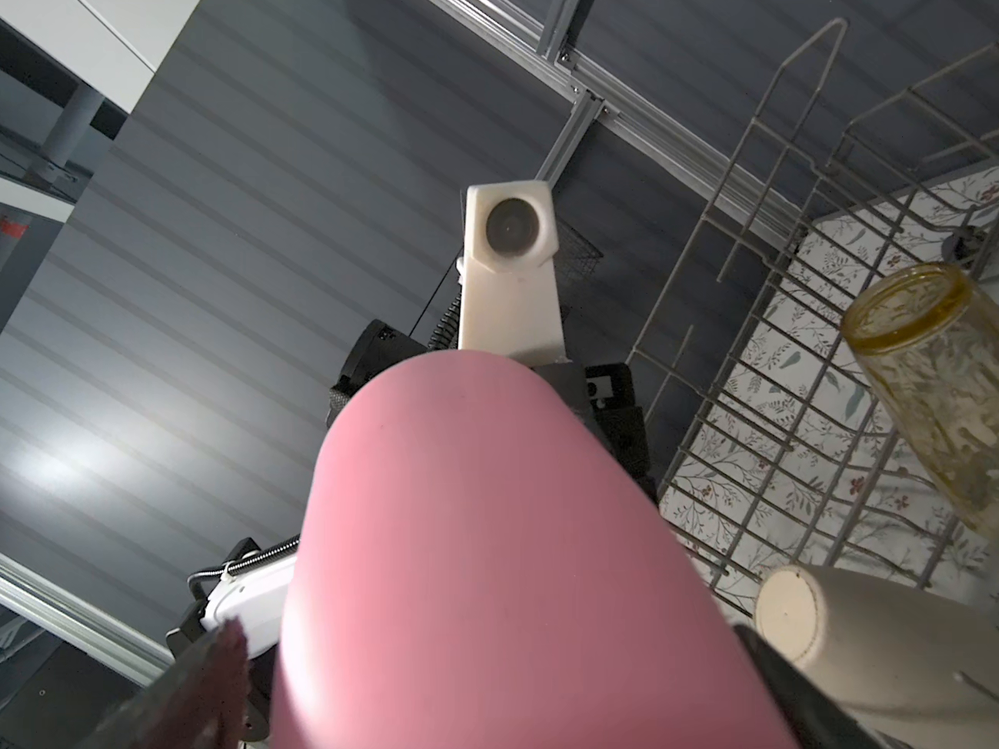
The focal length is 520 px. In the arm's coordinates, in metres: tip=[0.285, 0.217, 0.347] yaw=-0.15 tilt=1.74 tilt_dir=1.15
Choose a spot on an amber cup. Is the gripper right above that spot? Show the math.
Amber cup: at (984, 416)
Going straight down, the gripper lands: below the image
Offset right in the image: about 0.138 m
Offset up in the image: about 0.167 m
Image right, in the arm's axes = (cos(yaw), sin(yaw)) = (cos(-0.15), sin(-0.15)) = (0.989, -0.149)
Image up, in the arm's axes = (-sin(yaw), cos(yaw)) = (0.149, 0.989)
Move = offset right * image right + offset up * image up = 0.138 * (0.989, -0.149) + 0.167 * (0.149, 0.989) = (0.161, 0.145) m
New position = tip + move = (0.285, 0.217) + (0.161, 0.145) = (0.446, 0.362) m
Distance to move = sqrt(0.161^2 + 0.145^2) = 0.217 m
Lined up (within 0.02 m)? 0.217 >= 0.02, so no
